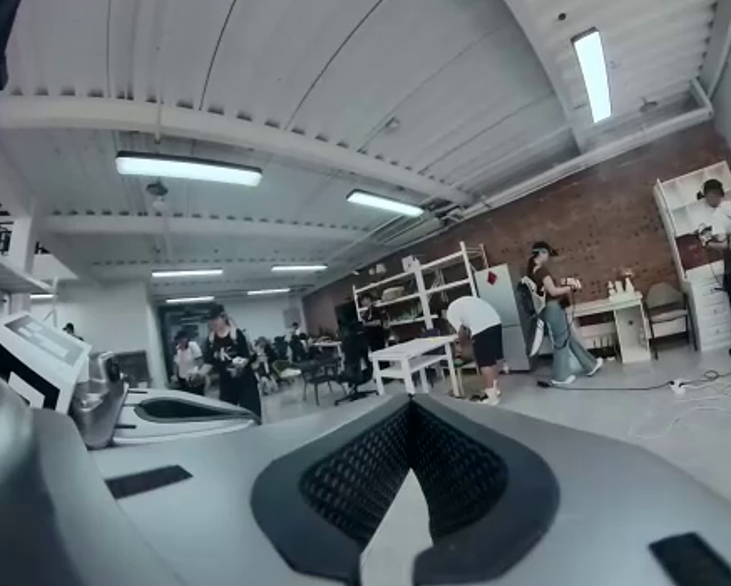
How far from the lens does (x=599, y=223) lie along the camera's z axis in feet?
7.420

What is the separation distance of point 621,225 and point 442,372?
3.247 metres

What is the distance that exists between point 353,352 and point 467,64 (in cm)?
319.6

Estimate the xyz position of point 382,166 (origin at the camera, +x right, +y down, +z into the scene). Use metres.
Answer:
(0.146, -1.358, 2.518)

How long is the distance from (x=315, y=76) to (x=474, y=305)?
2.479 m

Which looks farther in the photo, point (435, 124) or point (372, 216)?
point (372, 216)

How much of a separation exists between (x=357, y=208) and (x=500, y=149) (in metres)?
2.156

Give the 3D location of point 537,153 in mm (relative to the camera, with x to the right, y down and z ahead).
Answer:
(2201, -1835, 2495)

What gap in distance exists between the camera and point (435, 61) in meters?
1.305

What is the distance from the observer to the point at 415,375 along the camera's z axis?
12.722ft

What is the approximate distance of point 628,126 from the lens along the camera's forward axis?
1.688 meters

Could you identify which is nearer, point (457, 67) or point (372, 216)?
point (457, 67)

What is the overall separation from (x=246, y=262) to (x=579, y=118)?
5.919 m

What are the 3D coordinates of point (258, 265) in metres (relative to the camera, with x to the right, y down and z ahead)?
(-2.215, -0.541, 5.136)

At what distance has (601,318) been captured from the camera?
2.319 metres

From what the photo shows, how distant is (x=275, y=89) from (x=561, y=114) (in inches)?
108.38

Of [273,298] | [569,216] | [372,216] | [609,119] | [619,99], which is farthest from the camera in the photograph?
[273,298]

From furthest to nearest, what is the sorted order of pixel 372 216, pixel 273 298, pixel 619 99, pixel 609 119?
1. pixel 273 298
2. pixel 372 216
3. pixel 609 119
4. pixel 619 99

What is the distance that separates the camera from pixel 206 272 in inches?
163.30

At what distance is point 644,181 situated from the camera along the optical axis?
1699mm

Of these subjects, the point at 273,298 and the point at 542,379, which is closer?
the point at 542,379

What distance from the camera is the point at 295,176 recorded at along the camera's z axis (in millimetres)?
2607

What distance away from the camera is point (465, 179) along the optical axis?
10.230ft
